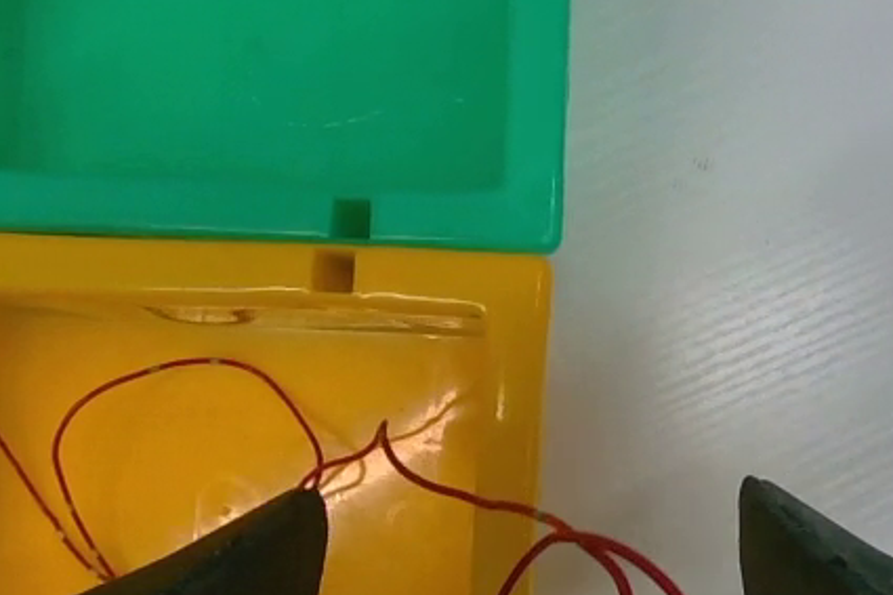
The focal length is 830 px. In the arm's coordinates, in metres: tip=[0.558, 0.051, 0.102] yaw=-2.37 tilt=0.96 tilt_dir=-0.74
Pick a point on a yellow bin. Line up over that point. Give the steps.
Yellow bin: at (513, 371)
Where the gripper would land: (529, 504)
Gap right in the picture ≈ 0.000 m
Gap up in the picture ≈ 0.022 m
Picture right, in the arm's axes = (cos(yaw), sin(yaw)) = (cos(-2.37), sin(-2.37)) = (-0.717, -0.697)
Picture up, in the arm's axes = (-sin(yaw), cos(yaw)) = (0.697, -0.717)
Move = gap right · picture right + gap up · picture up = 0.000 · (-0.717, -0.697) + 0.022 · (0.697, -0.717) = (0.015, -0.016) m
New position = tip + move = (0.558, 0.051) + (0.015, -0.016) = (0.573, 0.035) m
Distance to move = √(0.015² + (-0.016)²) = 0.022 m
Lined up to begin with (within 0.02 m)? 0.022 ≥ 0.02, so no
